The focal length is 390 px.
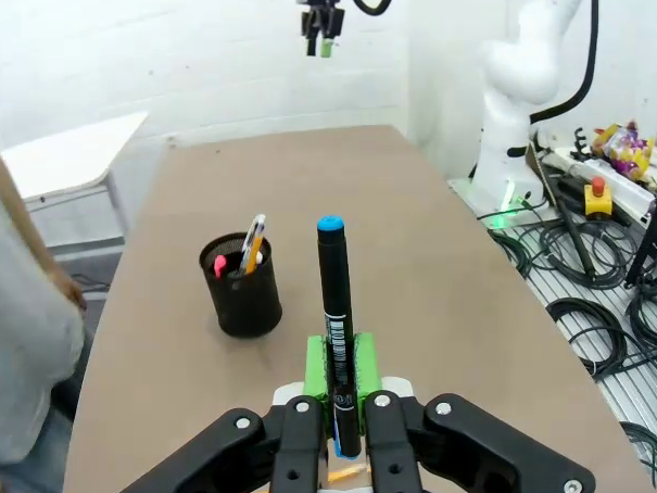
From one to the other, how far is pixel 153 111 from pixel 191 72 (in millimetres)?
280

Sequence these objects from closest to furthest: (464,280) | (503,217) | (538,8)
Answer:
(464,280), (538,8), (503,217)

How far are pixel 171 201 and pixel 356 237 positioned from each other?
377 millimetres

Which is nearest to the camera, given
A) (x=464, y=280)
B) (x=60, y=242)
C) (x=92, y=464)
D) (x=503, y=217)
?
(x=92, y=464)

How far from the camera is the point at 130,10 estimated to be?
1.440 m

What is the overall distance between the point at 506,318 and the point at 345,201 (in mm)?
349

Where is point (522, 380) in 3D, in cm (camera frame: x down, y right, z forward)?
(14.8, 21.6, 38.3)

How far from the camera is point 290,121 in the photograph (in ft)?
6.211

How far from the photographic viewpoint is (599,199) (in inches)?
31.82

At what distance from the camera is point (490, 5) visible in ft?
5.303

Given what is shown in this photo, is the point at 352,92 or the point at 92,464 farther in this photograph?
the point at 352,92

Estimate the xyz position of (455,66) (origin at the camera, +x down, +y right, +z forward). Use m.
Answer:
(-0.919, 0.650, 1.798)

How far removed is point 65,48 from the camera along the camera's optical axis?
145.7cm

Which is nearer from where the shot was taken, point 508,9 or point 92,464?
point 92,464

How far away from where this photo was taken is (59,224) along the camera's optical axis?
204.1 centimetres

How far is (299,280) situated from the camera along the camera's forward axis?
1.747 ft

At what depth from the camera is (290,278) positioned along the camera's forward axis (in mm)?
536

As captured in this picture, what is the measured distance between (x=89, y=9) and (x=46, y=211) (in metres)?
1.255

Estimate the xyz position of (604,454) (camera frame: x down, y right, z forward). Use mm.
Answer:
(214, 286, 293)

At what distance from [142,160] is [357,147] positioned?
1475mm

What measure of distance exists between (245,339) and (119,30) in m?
1.772

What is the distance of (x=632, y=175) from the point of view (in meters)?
0.851

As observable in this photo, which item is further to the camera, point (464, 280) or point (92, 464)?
point (464, 280)
